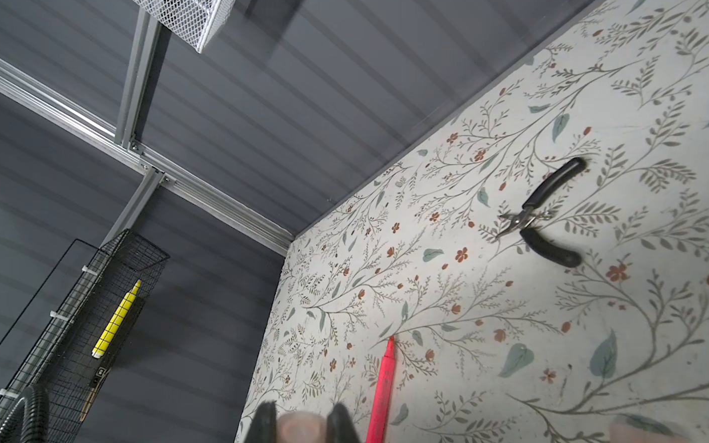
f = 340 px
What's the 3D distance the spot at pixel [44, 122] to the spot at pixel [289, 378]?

Approx. 725 millimeters

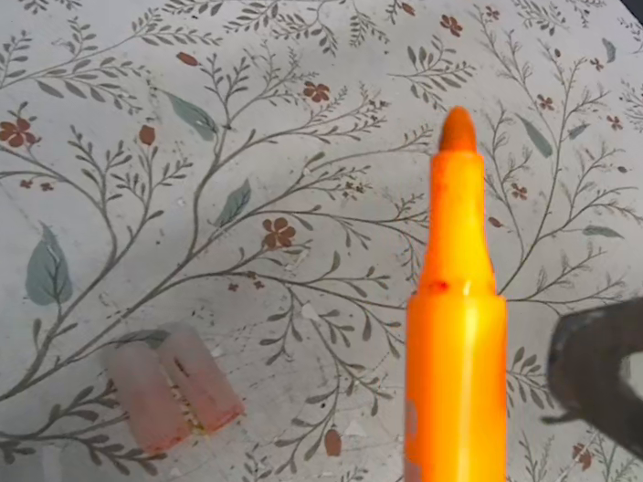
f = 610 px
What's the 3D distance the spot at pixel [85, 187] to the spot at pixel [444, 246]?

Approx. 220 millimeters

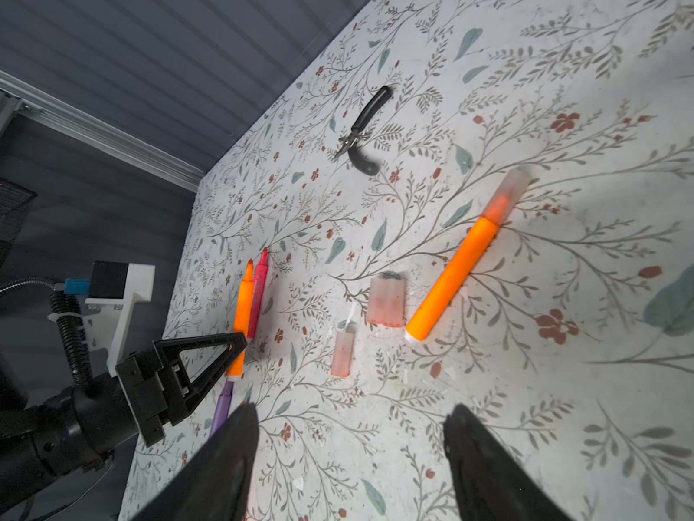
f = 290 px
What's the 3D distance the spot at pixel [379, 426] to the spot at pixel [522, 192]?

Approx. 191 millimeters

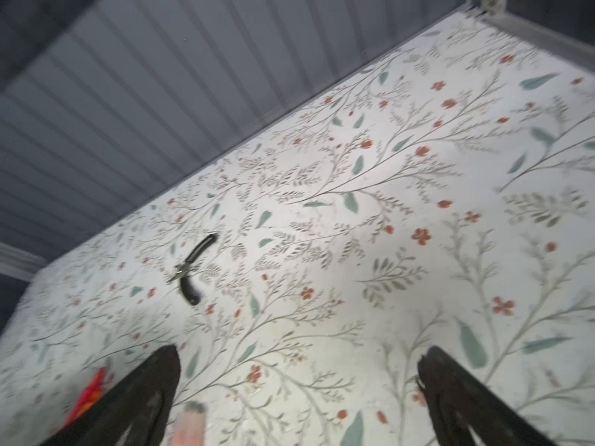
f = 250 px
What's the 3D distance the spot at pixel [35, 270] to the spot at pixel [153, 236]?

Approx. 521 millimeters

